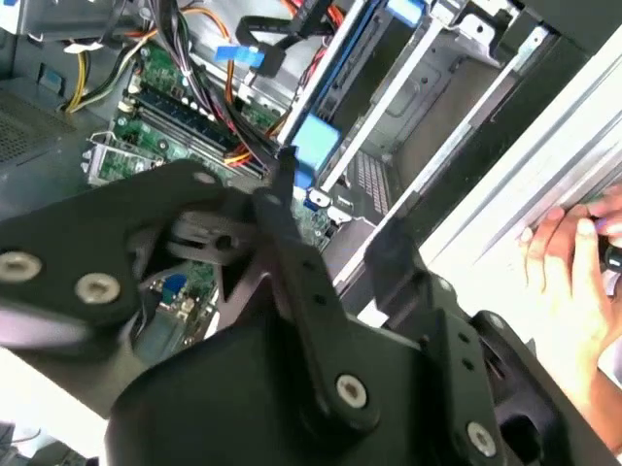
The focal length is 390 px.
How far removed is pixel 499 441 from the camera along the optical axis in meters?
0.068

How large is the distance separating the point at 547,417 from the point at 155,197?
0.338 ft

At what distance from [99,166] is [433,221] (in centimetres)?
33.3

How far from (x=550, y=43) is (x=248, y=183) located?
15.8cm

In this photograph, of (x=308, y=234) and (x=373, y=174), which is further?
(x=308, y=234)

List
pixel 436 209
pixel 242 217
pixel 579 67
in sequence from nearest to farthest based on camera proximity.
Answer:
pixel 242 217 → pixel 579 67 → pixel 436 209

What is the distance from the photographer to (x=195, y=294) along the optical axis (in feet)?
1.512

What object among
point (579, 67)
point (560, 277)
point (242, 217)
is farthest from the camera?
point (560, 277)

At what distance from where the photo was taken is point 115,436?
0.050 meters

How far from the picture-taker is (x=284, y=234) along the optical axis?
3.78 inches

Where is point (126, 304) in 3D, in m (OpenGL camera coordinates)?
(-0.030, -0.012, -0.063)

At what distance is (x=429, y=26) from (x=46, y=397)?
20.8cm

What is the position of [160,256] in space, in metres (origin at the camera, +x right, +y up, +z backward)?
(-0.037, -0.006, -0.096)

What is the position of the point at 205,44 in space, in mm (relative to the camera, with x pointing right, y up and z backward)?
(-93, 168, -344)

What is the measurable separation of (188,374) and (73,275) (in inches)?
0.99

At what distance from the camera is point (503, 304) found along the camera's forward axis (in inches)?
17.96

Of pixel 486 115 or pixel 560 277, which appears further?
pixel 560 277

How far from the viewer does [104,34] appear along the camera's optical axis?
10.48 inches

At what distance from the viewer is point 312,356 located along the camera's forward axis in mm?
66

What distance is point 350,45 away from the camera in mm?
202

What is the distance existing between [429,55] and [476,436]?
0.329 m

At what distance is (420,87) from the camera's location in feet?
1.120

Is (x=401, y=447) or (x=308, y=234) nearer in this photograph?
(x=401, y=447)
